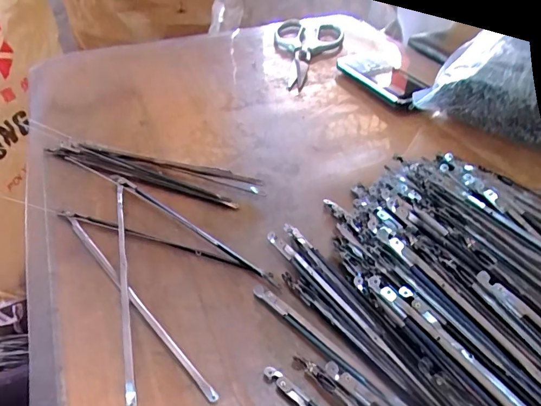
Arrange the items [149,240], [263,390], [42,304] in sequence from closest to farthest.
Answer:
[263,390]
[42,304]
[149,240]

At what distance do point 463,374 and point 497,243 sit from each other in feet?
0.272

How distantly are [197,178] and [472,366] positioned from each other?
0.236 metres

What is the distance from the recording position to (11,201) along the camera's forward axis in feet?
2.437

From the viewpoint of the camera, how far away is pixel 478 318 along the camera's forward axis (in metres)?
0.209

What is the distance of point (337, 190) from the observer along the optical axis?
0.340 meters

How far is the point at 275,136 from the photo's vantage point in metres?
0.399

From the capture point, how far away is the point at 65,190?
1.123 ft

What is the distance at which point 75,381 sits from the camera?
0.718ft

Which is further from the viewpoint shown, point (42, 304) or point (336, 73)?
point (336, 73)

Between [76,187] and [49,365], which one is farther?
[76,187]

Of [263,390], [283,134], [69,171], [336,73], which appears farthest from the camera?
[336,73]

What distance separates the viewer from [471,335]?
206 millimetres

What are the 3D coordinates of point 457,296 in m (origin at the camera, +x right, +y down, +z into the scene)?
(0.099, 0.049, 0.217)

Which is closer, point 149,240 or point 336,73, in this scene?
point 149,240

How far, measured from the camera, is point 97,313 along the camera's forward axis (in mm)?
249

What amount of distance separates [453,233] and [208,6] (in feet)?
2.822

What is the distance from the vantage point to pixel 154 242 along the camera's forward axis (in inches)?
11.49

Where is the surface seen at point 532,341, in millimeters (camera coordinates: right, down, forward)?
(126, 67, 198)

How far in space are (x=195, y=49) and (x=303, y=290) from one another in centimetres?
43.3

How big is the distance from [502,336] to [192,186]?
0.238m

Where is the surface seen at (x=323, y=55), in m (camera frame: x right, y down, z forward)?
(0.072, -0.199, 0.556)
